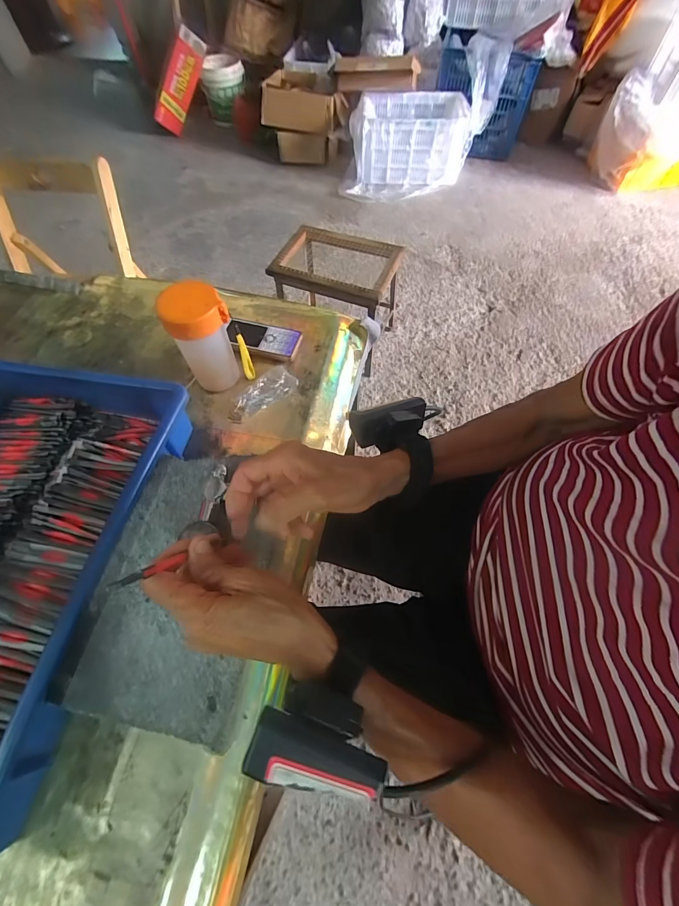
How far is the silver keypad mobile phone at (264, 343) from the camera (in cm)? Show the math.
Edge pixels: (226, 330), (299, 345)
True size parallel to the image plane: about 11.2 cm
Size in pixels = sqrt((299 - 226)^2 + (345 - 330)^2) = 75 px
Focal length: about 350 px
Depth = focal length * true size / size in pixels = 350 * 11.2 / 75 = 52.3 cm
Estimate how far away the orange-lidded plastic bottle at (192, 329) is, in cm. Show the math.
Edge pixels: (172, 283), (234, 386)
True size parallel to the image plane: about 15.1 cm
Size in pixels = sqrt((234 - 172)^2 + (386 - 283)^2) = 120 px
Depth = focal length * true size / size in pixels = 350 * 15.1 / 120 = 44.0 cm
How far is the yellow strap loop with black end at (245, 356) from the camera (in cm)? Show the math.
Edge pixels: (235, 325), (252, 380)
True size parallel to the image plane: about 7.6 cm
Size in pixels = sqrt((252 - 235)^2 + (380 - 325)^2) = 58 px
Depth = focal length * true size / size in pixels = 350 * 7.6 / 58 = 45.9 cm
